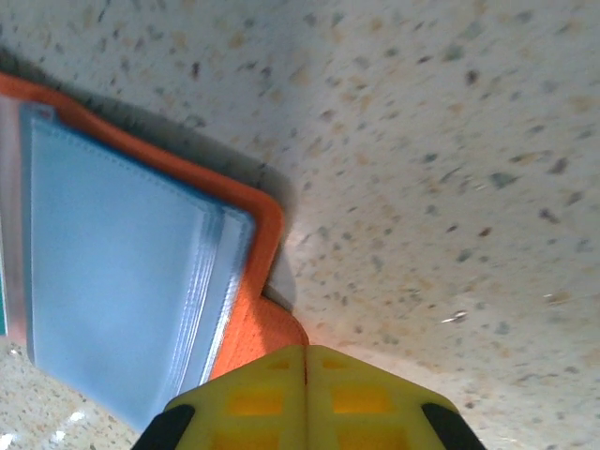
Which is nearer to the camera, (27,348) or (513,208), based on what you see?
(513,208)

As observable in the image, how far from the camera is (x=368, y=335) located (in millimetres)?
98

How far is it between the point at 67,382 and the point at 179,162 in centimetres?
9.9

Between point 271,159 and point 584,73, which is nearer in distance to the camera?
point 584,73

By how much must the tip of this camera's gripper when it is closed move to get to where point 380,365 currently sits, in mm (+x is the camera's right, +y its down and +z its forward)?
(20, 3, 8)

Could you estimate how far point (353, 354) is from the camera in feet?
0.335

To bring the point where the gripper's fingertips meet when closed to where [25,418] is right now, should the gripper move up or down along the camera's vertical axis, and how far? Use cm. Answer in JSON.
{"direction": "down", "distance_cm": 5.8}

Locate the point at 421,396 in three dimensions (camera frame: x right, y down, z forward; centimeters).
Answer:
(2.1, 3.0, 6.5)

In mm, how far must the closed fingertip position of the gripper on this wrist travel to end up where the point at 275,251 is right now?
30

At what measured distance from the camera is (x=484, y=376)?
0.092 metres

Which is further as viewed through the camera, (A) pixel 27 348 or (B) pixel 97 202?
(A) pixel 27 348

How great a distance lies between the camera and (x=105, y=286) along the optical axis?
0.105 m

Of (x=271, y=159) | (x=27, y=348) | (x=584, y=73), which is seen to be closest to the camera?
(x=584, y=73)

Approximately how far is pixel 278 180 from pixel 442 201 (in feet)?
0.124

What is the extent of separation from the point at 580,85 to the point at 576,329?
0.052m

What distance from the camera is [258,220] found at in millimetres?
90

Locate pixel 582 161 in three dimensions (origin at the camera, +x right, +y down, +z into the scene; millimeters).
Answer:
(53, -13, 69)

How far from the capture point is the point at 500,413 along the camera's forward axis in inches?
3.73

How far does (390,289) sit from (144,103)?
78 millimetres

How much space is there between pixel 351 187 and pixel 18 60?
98mm

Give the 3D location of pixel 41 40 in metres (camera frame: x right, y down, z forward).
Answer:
(-0.068, -0.049, 0.095)

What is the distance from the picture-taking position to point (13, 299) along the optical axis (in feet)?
0.410

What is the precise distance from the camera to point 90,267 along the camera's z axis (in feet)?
0.341

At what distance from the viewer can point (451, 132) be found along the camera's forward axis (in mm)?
74

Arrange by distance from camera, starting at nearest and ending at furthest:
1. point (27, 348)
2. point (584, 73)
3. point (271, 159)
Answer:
point (584, 73), point (271, 159), point (27, 348)

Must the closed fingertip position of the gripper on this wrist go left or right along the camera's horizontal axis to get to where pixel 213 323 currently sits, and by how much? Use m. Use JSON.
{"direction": "left", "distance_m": 0.025}

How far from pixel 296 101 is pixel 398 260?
0.043 meters
